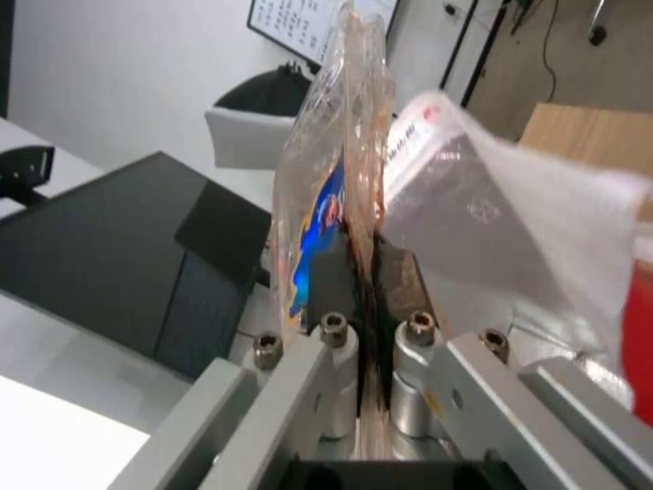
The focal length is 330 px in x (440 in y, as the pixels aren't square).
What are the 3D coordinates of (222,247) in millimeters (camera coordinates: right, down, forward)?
(-364, 9, 1161)

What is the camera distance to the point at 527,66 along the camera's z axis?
2042 millimetres

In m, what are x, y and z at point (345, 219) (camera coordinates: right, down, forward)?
(0.007, -0.007, 0.135)

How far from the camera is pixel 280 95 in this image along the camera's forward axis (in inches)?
61.64

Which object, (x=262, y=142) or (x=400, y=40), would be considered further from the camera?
(x=400, y=40)

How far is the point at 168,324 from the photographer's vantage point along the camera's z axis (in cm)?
78.8

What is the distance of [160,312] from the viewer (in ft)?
2.634

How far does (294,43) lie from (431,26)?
3.547ft

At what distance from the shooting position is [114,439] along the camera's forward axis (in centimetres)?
80.3

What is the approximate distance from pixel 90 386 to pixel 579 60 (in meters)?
2.184

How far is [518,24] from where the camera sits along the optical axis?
229.7 centimetres

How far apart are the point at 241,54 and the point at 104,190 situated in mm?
1760

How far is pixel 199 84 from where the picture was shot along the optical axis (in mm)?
2582

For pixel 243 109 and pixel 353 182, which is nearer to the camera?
pixel 353 182

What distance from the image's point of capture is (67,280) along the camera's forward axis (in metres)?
0.724

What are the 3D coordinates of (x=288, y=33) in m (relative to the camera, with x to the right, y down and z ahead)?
(-0.272, -1.110, 2.333)

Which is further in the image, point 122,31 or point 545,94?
point 122,31

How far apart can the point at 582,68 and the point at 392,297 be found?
1.984m

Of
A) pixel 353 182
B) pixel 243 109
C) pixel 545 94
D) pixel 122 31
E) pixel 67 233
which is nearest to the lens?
pixel 353 182

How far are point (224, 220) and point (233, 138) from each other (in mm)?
371

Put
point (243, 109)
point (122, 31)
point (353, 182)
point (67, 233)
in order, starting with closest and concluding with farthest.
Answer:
point (353, 182)
point (67, 233)
point (243, 109)
point (122, 31)

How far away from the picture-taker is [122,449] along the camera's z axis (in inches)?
31.92

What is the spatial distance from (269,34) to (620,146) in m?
2.299
